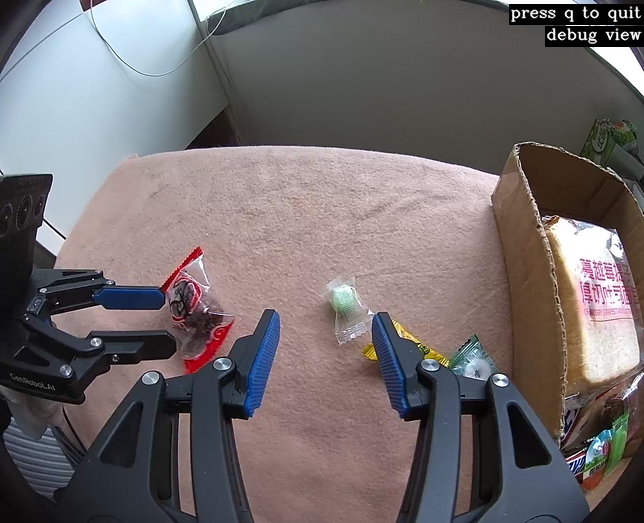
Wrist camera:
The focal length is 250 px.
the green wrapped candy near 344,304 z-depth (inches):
6
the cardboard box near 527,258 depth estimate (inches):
4
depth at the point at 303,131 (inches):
27
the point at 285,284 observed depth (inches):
7
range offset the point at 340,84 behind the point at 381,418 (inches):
16
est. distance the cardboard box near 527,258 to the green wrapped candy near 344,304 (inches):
4
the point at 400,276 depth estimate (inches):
6
